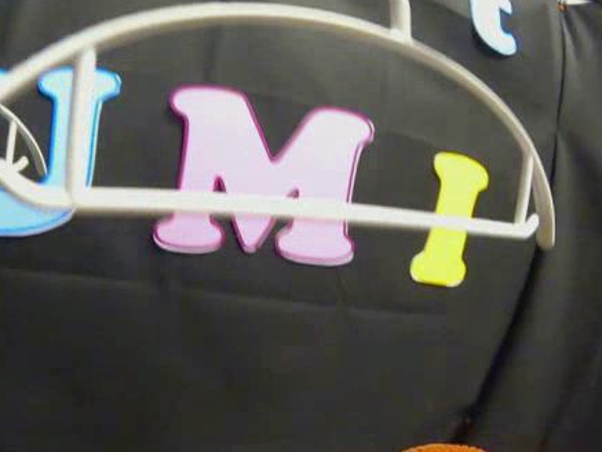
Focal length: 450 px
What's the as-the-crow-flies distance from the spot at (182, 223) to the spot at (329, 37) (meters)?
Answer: 0.49
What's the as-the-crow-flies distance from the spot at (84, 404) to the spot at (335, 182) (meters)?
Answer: 0.62
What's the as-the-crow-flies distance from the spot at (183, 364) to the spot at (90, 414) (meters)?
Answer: 0.20
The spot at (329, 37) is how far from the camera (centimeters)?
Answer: 77
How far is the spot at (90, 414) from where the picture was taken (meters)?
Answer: 0.63
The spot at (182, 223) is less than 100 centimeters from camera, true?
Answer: yes
